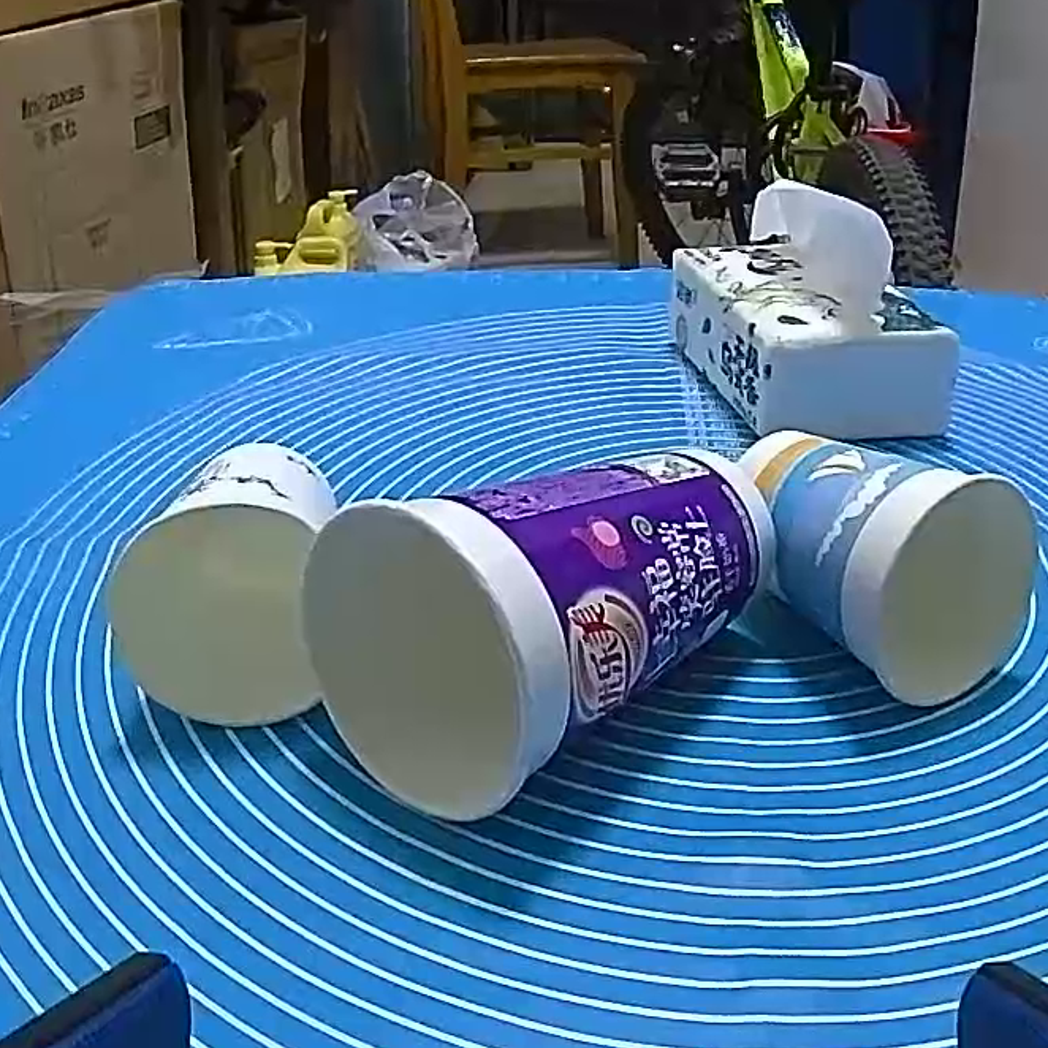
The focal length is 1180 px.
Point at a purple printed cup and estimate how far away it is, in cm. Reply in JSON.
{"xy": [469, 627], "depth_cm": 26.6}
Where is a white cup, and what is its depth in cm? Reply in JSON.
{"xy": [205, 584], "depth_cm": 30.6}
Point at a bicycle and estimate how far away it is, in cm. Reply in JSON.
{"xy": [689, 170], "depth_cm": 130.9}
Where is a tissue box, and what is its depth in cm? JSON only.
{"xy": [786, 355], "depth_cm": 46.1}
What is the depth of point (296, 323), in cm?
61.7
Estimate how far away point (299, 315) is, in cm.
62.9
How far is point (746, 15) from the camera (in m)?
1.441
